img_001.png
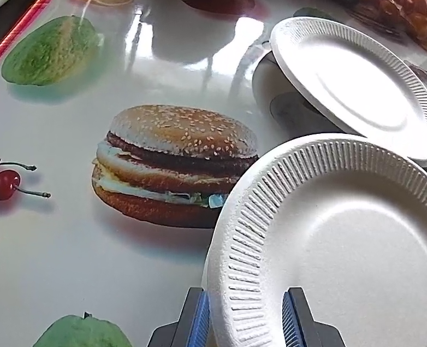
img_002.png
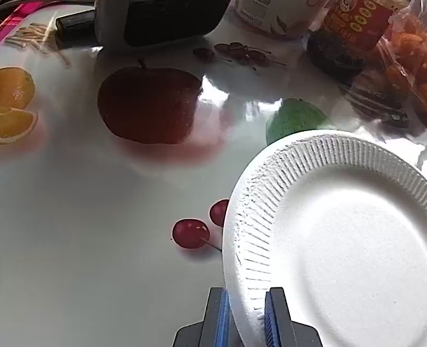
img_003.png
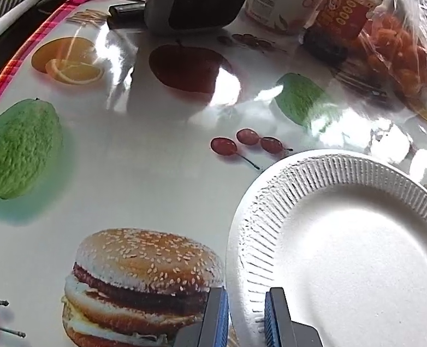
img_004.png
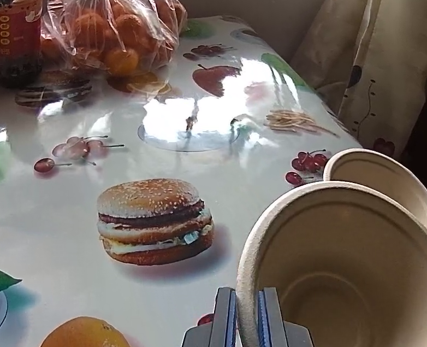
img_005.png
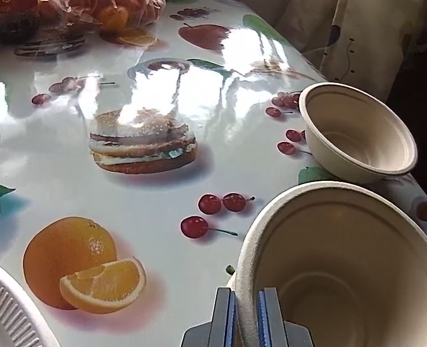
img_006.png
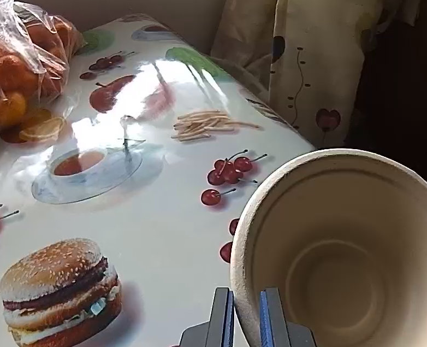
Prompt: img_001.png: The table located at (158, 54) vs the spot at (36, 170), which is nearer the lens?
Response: The spot at (36, 170)

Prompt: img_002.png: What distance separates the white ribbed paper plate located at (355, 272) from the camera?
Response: 151 millimetres

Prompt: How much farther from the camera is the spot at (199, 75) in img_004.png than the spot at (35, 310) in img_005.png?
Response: 303 millimetres

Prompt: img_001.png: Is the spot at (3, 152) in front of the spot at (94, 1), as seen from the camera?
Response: Yep

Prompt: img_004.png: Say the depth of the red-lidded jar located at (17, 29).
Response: 297 millimetres

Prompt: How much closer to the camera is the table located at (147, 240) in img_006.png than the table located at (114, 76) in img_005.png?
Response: 82 millimetres

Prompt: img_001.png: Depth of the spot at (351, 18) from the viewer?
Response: 373 millimetres

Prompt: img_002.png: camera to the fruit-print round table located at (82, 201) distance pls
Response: 180 millimetres

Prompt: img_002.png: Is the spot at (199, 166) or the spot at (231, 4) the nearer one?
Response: The spot at (199, 166)

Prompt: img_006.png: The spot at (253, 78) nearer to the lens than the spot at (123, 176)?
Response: Nope

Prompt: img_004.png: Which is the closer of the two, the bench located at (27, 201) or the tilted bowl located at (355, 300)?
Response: The tilted bowl

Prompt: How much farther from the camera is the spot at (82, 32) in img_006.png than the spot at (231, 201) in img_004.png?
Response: 242 millimetres

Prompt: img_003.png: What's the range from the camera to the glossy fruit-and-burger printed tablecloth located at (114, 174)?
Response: 220 millimetres

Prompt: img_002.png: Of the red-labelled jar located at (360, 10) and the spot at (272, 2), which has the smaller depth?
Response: The red-labelled jar located at (360, 10)

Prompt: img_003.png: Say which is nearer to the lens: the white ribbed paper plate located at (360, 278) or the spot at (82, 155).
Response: The white ribbed paper plate located at (360, 278)

